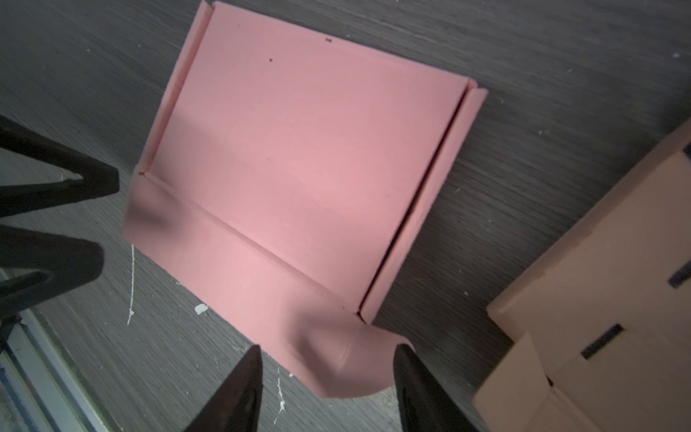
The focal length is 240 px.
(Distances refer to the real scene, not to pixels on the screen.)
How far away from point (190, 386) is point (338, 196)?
6.71 inches

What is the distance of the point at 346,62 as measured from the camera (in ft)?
0.370

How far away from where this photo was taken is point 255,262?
11.4 cm

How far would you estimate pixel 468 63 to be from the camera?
141 mm

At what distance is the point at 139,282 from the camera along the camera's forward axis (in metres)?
0.182

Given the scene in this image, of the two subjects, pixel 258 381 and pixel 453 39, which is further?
pixel 453 39

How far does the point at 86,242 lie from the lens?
90 mm

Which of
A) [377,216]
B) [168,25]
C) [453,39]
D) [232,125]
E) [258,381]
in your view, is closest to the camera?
[258,381]

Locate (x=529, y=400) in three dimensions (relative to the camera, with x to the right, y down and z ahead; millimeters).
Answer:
(84, 79, 116)

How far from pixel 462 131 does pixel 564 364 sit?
113mm

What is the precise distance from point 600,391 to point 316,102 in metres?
0.178

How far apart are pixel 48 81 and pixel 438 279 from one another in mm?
402

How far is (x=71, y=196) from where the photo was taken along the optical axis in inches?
5.06

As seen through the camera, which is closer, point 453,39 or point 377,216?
point 377,216

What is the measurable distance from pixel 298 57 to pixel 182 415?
230 mm

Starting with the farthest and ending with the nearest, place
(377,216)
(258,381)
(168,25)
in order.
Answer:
1. (168,25)
2. (377,216)
3. (258,381)

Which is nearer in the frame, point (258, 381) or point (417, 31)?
point (258, 381)

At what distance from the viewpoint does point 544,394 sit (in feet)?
0.392

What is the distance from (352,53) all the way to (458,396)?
16.7cm

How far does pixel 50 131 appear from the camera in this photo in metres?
0.222

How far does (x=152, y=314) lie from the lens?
0.579ft

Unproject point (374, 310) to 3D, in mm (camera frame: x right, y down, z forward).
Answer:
(11, 37, 102)

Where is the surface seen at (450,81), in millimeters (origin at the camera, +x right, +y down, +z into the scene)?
(42, -51, 103)
